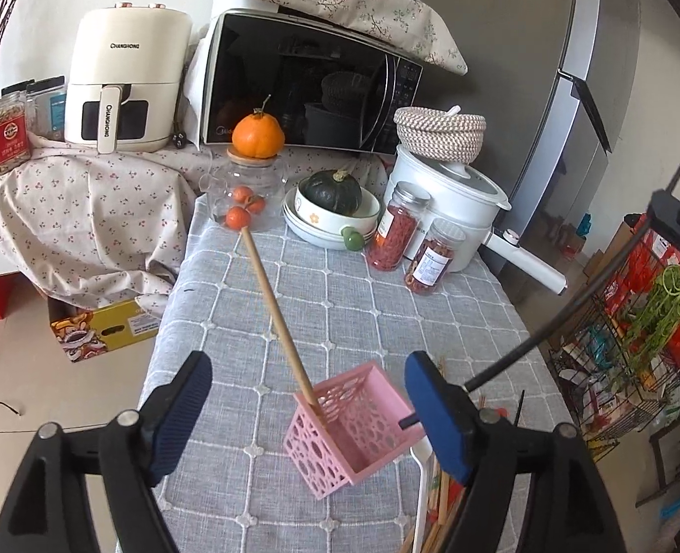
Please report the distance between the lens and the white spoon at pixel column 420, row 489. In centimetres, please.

23.9 centimetres

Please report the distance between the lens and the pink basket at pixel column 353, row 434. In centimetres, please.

27.1 centimetres

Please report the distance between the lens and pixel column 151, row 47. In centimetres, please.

32.7 centimetres

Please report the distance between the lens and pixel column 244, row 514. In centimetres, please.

18.7 centimetres

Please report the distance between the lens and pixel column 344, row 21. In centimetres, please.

40.2 centimetres

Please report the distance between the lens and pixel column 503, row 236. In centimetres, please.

53.4 centimetres

